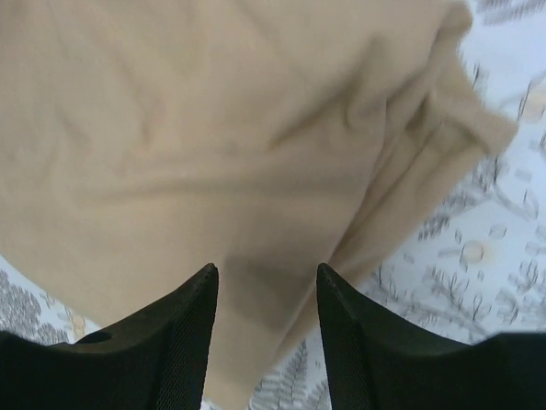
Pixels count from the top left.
How far forward must the end effector still travel before its fingertips draw level with the tan cloth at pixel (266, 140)? Reply in plain English.
Answer: The tan cloth: 43 mm.
